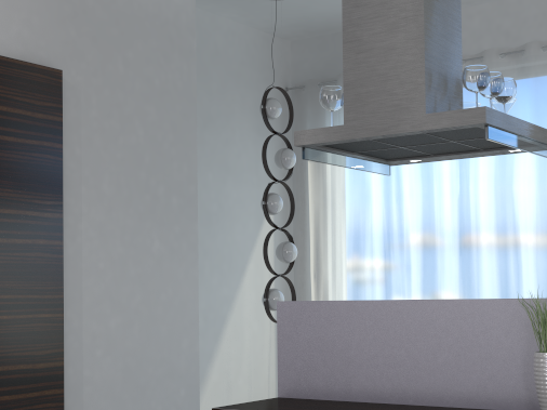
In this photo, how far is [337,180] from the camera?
7.85 m

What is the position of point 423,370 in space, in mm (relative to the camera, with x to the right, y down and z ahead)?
(631, 697, 3985)

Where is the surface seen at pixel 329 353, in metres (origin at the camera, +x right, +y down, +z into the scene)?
(0.25, 0.67, 4.27)

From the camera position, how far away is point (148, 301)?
5497 millimetres

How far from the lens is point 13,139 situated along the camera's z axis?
15.6ft

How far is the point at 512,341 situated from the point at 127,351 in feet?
7.82

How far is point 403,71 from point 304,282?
157 inches

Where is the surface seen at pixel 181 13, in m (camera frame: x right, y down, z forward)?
(-0.55, -1.15, 5.89)

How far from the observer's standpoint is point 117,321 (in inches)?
208

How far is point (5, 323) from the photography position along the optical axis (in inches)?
182

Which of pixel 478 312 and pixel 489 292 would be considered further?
pixel 489 292

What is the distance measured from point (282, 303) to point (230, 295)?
3027 mm

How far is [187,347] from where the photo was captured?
226 inches

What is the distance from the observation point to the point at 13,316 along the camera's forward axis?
4.67m

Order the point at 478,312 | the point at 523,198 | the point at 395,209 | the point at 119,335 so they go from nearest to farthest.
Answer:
the point at 478,312 < the point at 119,335 < the point at 523,198 < the point at 395,209

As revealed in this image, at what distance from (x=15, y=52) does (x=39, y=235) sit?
913mm

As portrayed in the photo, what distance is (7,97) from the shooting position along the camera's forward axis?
4.74 metres

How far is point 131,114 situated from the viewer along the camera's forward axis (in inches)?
216

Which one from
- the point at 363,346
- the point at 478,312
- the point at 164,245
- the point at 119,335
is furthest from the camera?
the point at 164,245

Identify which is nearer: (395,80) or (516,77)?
(395,80)

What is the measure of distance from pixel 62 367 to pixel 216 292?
2513mm

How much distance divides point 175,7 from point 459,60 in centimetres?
209

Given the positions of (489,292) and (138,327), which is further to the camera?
(489,292)
